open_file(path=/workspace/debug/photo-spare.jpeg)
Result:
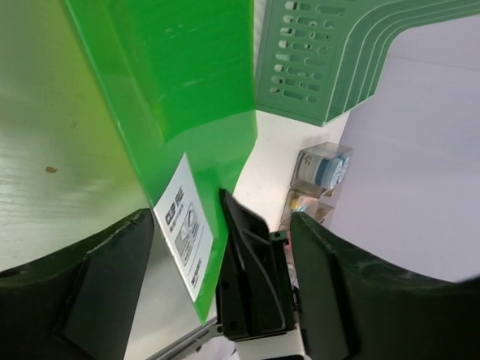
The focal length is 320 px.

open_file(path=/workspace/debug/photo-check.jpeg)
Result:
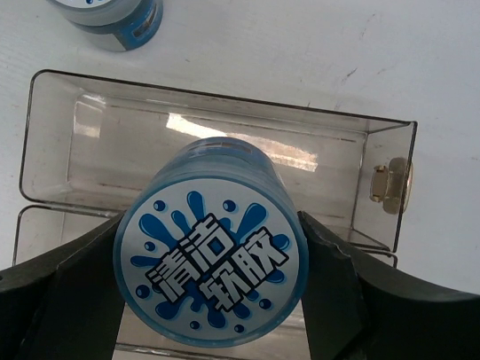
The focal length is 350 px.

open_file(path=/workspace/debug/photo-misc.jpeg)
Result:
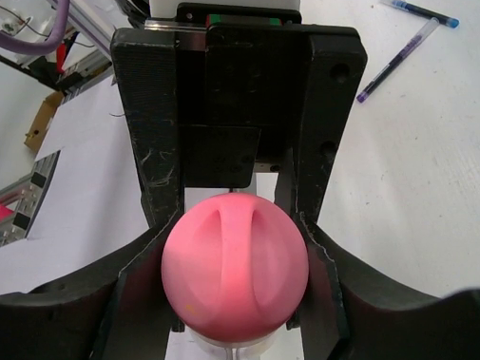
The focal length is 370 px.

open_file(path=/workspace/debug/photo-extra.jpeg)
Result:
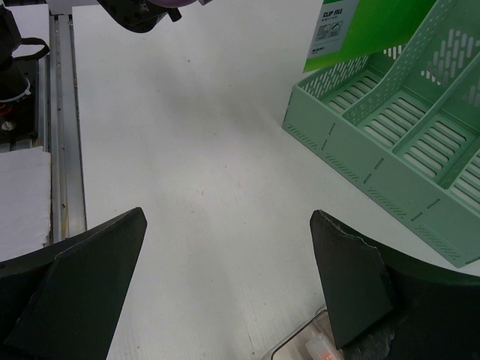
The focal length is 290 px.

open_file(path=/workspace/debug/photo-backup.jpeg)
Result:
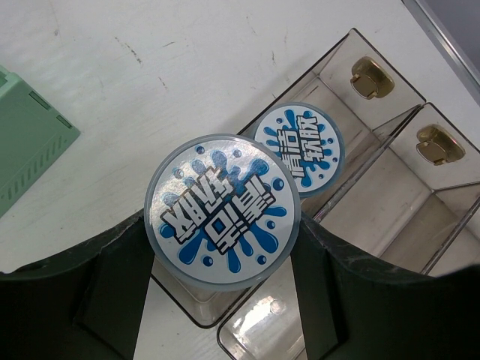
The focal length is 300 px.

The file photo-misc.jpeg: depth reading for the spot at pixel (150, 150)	0.148m
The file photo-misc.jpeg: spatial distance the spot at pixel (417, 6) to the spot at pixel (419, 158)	0.252m
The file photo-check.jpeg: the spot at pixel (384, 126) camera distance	0.229m
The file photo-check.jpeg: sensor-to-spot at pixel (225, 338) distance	0.115m
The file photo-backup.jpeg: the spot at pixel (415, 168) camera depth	0.268m
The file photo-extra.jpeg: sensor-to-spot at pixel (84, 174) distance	0.415m
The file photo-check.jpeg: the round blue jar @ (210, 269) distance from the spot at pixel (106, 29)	0.173m
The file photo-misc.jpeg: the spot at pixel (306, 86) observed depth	0.141m
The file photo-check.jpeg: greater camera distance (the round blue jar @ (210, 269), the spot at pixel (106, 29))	the spot at pixel (106, 29)
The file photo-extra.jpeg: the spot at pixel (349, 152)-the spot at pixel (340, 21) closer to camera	the spot at pixel (340, 21)
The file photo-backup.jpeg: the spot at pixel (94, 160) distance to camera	0.239m
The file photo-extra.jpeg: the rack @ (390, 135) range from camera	0.503m
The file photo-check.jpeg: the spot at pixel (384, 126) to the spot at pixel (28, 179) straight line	0.223m
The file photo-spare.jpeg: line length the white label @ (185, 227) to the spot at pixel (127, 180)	0.087m
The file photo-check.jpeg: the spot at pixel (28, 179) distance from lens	0.200m
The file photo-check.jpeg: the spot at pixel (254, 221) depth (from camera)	0.105m
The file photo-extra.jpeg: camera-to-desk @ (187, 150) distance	0.455m
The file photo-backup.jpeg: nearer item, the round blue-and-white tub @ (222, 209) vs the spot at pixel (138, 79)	the round blue-and-white tub @ (222, 209)
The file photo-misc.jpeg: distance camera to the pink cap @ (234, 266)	0.097m
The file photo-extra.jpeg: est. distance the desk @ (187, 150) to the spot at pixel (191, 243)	0.153m
